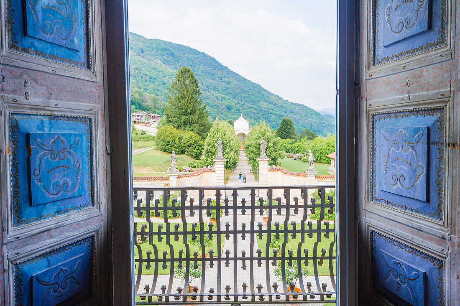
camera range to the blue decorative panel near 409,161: 155 centimeters
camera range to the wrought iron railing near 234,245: 201 centimeters
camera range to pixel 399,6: 156 centimeters
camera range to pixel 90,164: 160 centimeters
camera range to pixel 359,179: 164 centimeters
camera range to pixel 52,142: 155 centimeters
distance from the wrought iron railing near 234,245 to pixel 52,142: 127 centimeters
